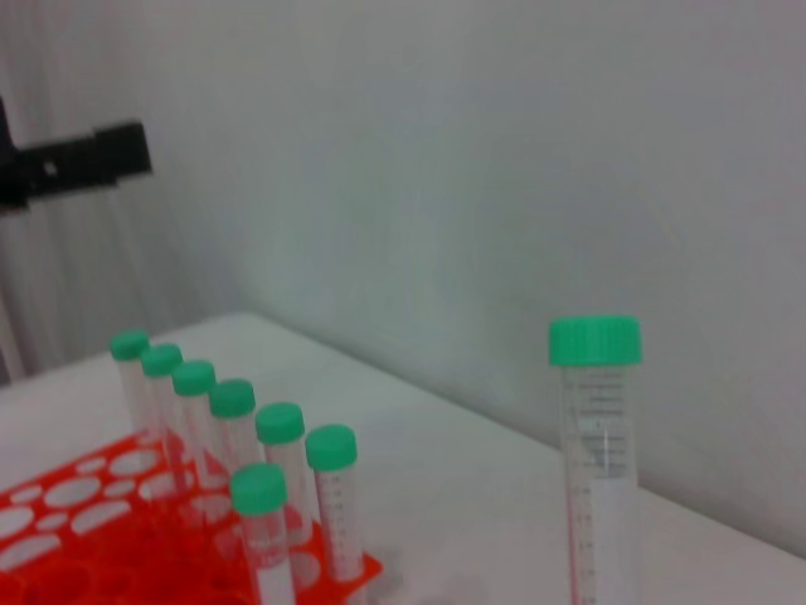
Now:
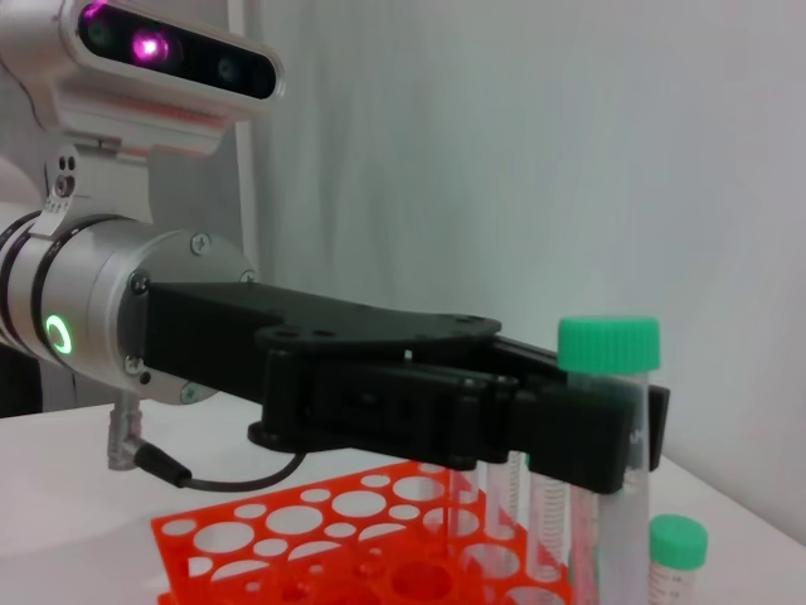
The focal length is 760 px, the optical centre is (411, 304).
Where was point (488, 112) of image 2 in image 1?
[177, 73]
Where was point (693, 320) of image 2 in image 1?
[389, 247]
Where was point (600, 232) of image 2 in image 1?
[300, 179]
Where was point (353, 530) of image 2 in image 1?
[66, 517]
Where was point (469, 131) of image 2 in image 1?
[164, 95]
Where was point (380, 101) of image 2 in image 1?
[72, 73]
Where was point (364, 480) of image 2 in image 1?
[79, 467]
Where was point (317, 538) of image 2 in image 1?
[28, 534]
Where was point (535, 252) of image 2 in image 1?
[251, 207]
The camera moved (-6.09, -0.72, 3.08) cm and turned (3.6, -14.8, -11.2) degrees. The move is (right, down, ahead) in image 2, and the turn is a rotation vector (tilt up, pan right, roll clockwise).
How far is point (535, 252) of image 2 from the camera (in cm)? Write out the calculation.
Match in image 1: (251, 207)
Lens distortion: small
Corrected for the turn = (251, 207) rotated by (-3.6, 14.8, 11.2) degrees = (466, 247)
Parallax in x = 466 − 535 = -69 px
Pixels from centre = 466 − 411 = 55 px
Depth = (focal length × move right − pixels from centre × move ahead) ÷ parallax = (760 × (-6.09) − 55 × 3.08) ÷ (-69) = (-4628.4 − 169.4) ÷ (-69) = -4797.8 ÷ (-69) = 69.5 cm
